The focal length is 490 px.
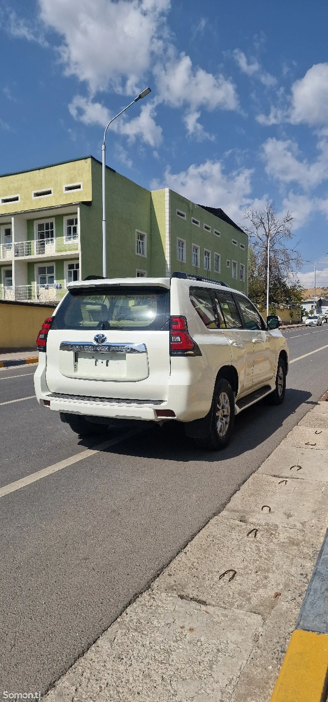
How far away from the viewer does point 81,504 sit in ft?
12.0

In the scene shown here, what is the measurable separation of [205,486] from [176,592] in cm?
154

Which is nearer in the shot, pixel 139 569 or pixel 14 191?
pixel 139 569

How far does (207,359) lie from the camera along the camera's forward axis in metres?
4.59

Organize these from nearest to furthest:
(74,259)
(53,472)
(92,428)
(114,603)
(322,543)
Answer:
1. (114,603)
2. (322,543)
3. (53,472)
4. (92,428)
5. (74,259)

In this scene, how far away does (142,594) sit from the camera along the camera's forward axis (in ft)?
8.25

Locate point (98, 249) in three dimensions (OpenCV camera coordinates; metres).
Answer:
(-3.89, -6.01, 28.78)

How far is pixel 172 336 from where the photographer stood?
4.35 metres

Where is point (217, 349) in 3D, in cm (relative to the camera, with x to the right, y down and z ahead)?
(53, -1, 483)

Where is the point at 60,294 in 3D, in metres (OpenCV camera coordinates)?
(-6.16, -3.35, 28.98)

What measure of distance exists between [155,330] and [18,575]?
234 cm

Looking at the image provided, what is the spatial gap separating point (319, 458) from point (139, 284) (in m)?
2.44

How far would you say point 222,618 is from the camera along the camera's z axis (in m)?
2.31

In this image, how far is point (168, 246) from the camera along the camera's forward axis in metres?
34.3

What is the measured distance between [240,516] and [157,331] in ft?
5.75

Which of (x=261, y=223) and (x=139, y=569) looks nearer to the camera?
(x=139, y=569)

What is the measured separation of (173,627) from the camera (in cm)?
224

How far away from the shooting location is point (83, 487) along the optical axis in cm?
400

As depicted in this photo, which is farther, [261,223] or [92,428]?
[261,223]

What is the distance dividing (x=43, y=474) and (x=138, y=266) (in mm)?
29328

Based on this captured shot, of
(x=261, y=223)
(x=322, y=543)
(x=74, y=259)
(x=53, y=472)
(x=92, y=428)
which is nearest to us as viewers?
(x=322, y=543)

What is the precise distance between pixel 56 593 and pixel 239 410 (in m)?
3.27

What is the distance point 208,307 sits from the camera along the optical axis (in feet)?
16.7
